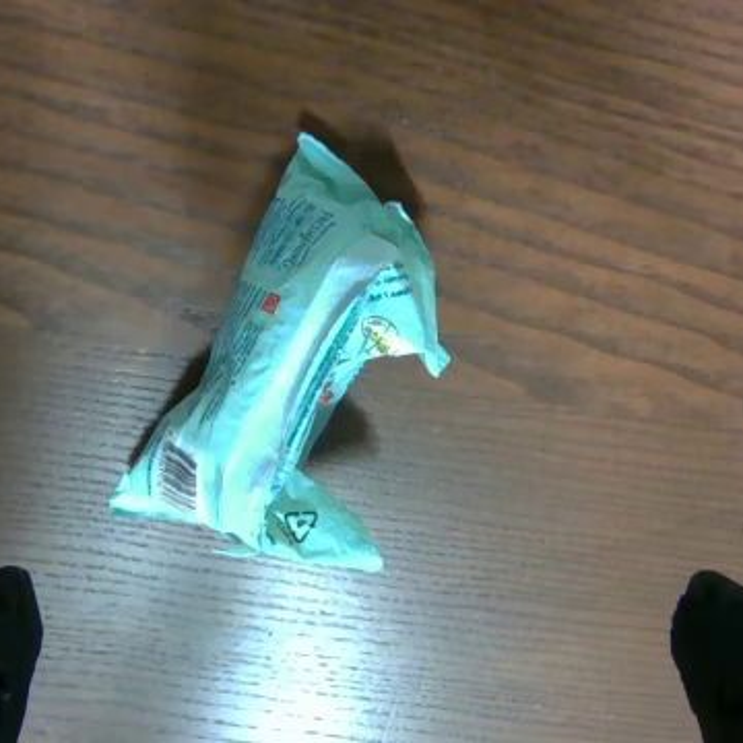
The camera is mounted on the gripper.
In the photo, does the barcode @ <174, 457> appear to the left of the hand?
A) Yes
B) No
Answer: A)
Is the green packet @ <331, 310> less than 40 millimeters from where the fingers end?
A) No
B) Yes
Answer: A)
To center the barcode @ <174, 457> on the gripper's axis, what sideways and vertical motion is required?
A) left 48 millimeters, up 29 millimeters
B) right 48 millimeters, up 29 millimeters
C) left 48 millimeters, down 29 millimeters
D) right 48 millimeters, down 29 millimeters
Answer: C)
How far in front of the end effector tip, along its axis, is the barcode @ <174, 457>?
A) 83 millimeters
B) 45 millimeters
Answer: A)
